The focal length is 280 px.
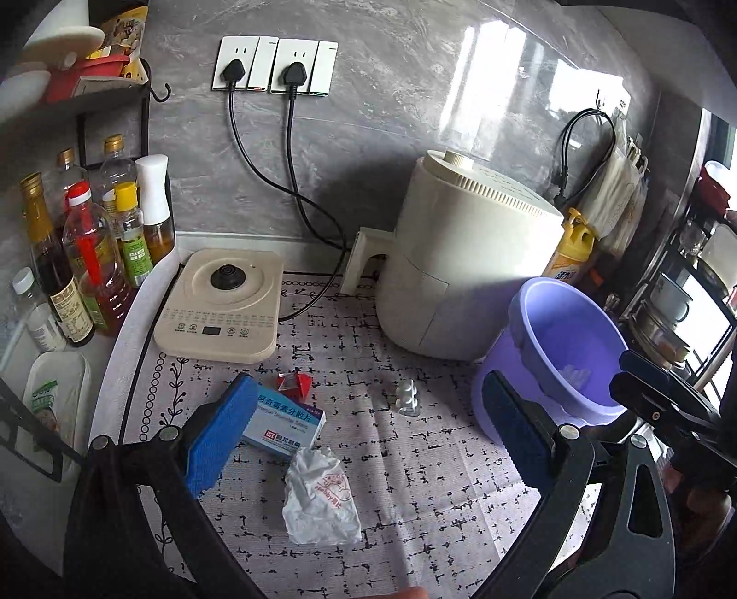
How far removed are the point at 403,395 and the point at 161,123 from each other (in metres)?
0.538

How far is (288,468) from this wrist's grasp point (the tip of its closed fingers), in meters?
0.201

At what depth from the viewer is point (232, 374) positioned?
1.027ft

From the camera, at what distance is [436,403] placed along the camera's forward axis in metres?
0.350

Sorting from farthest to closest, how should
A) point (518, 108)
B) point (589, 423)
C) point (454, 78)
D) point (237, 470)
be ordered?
point (518, 108), point (454, 78), point (237, 470), point (589, 423)

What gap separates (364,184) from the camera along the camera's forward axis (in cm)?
45.0

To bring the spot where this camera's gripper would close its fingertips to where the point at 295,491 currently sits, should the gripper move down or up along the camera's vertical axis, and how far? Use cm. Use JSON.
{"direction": "down", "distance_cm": 14.6}

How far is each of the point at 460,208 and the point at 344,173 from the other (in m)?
0.234

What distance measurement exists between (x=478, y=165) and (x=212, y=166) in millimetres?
426

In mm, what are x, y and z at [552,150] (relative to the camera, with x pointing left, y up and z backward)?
(-384, 301, -441)

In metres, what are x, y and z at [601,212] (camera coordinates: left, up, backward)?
(-0.542, 0.193, -0.467)

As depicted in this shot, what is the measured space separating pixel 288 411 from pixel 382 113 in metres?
0.429

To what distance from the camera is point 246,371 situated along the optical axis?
324mm

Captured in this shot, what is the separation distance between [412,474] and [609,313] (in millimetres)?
593

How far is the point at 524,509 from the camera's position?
0.234m

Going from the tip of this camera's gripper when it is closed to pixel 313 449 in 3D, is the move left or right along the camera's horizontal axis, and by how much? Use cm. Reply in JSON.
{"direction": "left", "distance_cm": 5.7}

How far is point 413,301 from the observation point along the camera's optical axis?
1.164ft

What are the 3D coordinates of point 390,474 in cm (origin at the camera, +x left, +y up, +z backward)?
(-2.5, -19.4, -26.2)

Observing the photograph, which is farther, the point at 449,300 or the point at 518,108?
the point at 518,108

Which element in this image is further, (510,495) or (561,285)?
(561,285)

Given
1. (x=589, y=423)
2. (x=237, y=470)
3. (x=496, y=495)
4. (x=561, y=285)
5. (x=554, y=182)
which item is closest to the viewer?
(x=589, y=423)

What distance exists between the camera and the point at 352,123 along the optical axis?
0.377 metres

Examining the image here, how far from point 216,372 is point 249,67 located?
0.421 meters

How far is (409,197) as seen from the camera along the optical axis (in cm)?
35.2

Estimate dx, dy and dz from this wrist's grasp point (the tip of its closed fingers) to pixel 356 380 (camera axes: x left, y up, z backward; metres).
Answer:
(0.014, -0.074, -0.222)

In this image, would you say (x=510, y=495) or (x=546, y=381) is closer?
(x=546, y=381)

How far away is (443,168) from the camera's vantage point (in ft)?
0.913
